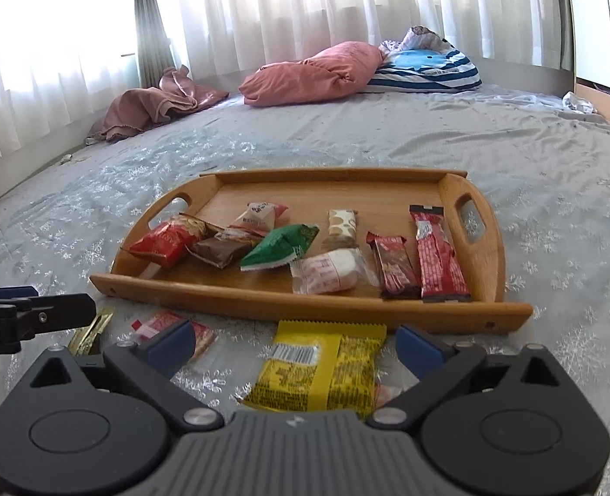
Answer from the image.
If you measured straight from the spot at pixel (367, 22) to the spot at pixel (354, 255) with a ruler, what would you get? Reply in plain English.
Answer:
The direct distance between the spot at pixel (367, 22) and the spot at pixel (354, 255) works out to 160.3 centimeters.
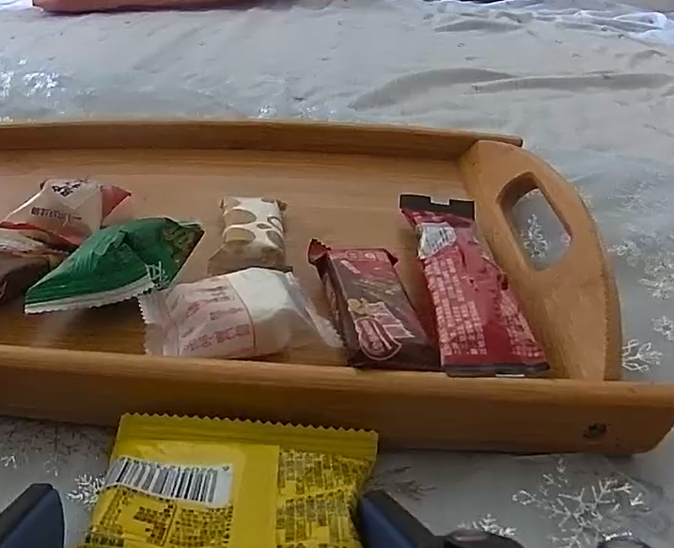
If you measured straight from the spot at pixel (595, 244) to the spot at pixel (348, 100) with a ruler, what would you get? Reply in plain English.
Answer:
The direct distance between the spot at pixel (595, 244) and the spot at pixel (348, 100) works out to 31.6 centimeters.
